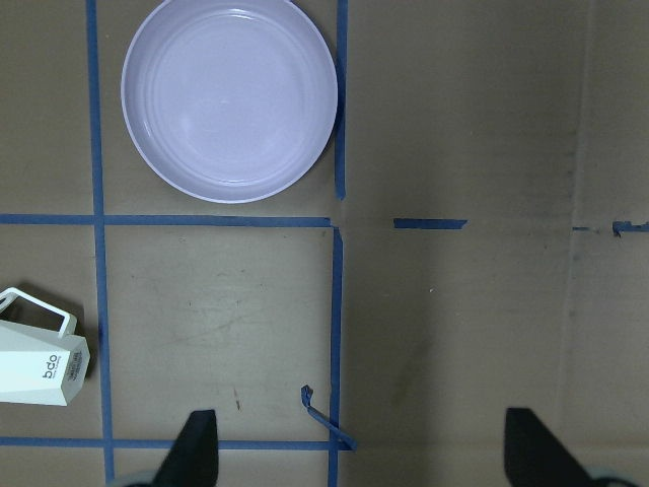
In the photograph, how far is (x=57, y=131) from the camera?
0.46m

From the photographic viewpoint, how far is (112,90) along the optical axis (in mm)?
457

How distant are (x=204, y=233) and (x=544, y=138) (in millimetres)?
354

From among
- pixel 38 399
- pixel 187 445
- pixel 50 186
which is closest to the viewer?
pixel 187 445

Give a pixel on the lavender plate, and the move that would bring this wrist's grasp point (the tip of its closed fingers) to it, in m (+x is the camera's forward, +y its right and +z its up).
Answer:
(228, 97), offset (0.296, -0.109, 0.199)

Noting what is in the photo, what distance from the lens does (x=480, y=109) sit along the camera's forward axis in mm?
463

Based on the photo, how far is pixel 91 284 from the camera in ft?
1.57

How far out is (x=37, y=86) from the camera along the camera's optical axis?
45.6 cm

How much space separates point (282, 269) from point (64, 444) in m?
0.30

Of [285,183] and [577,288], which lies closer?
[285,183]

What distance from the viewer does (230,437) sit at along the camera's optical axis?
1.648 ft

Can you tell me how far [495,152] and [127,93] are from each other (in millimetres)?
361

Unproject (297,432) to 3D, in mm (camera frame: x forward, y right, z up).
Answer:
(502, -34, -204)

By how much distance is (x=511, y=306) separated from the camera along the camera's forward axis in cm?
48.8

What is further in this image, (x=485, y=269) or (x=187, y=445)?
(x=485, y=269)

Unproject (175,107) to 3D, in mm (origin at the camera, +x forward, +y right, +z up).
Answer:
(456, -149, 132)

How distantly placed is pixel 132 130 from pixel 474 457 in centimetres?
48.7

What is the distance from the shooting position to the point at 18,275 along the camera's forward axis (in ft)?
1.57
